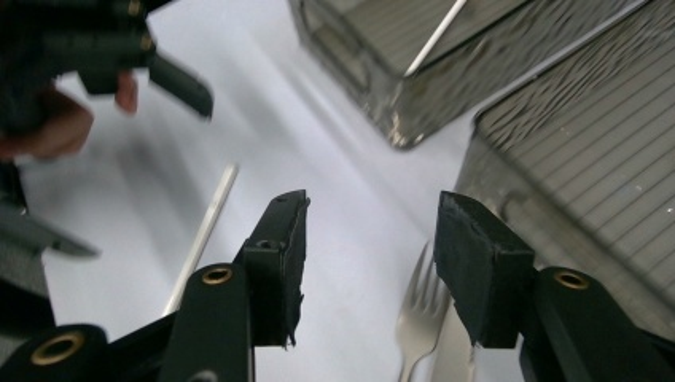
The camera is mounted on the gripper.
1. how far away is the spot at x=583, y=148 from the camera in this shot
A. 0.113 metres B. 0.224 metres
B
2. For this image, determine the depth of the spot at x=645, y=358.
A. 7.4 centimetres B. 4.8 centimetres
B
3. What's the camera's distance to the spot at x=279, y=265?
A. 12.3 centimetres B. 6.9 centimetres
B
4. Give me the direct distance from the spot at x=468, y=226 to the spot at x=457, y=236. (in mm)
6 millimetres.
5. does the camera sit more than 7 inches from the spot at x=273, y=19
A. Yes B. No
A
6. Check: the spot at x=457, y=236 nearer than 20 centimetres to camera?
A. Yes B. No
A
